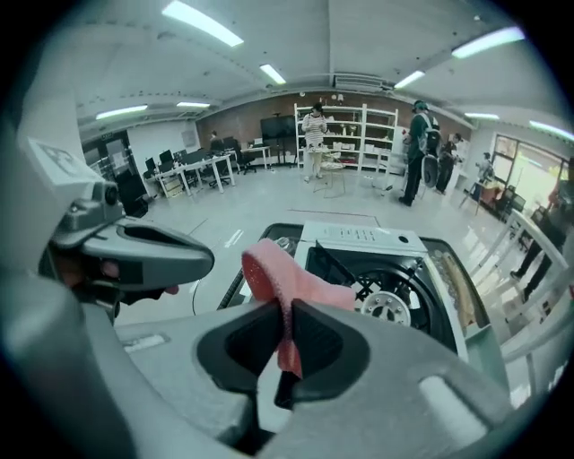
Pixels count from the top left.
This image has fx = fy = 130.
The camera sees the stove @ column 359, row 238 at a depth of 0.24 m.
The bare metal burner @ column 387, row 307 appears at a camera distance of 0.14 m.
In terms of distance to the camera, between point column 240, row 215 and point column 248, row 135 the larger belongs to point column 248, row 135.
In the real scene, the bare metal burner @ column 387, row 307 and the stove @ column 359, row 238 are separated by 0.13 m, point to point.
